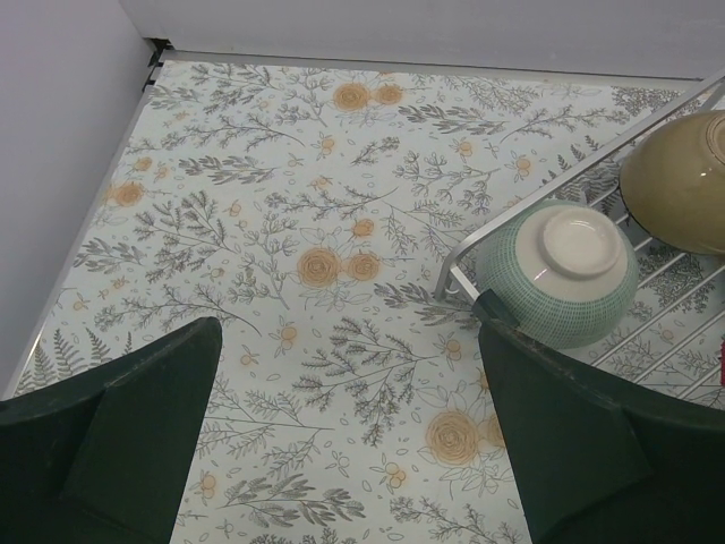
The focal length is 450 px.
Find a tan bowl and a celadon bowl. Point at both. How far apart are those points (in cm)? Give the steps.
Tan bowl: at (673, 175), depth ≈ 31.1 cm
Celadon bowl: at (560, 265), depth ≈ 27.5 cm
Difference in the image plane ≈ 11.8 cm
Depth difference = 31.1 - 27.5 = 3.6 cm
Distance = sqrt(difference in the image plane^2 + depth difference^2) = sqrt(11.8^2 + 3.6^2) = 12.3 cm
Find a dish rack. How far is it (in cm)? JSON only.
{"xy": [459, 286], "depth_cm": 31.5}
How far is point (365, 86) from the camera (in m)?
0.484
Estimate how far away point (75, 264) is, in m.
0.432
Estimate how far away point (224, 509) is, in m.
0.334
